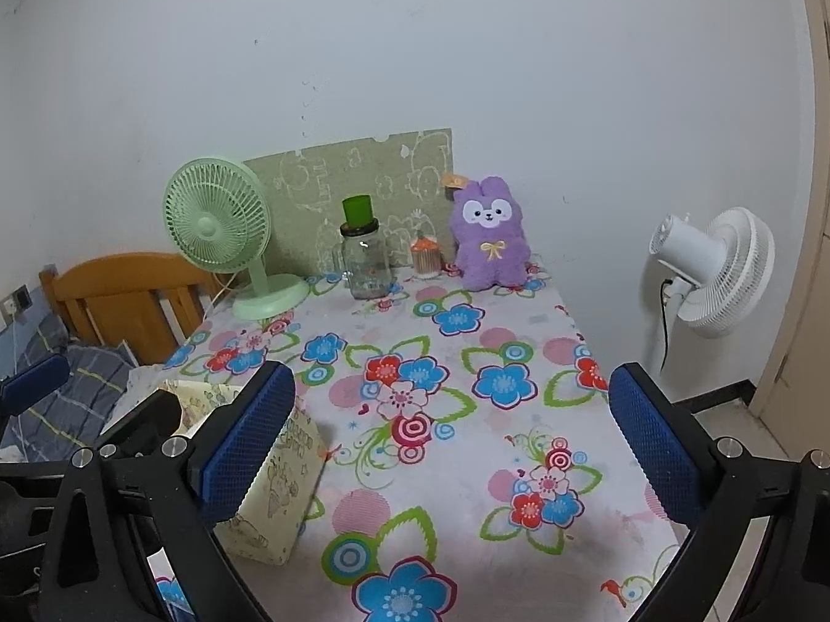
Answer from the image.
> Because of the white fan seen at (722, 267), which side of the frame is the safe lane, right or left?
left
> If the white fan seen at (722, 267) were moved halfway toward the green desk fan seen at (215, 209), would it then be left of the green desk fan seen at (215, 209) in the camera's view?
no
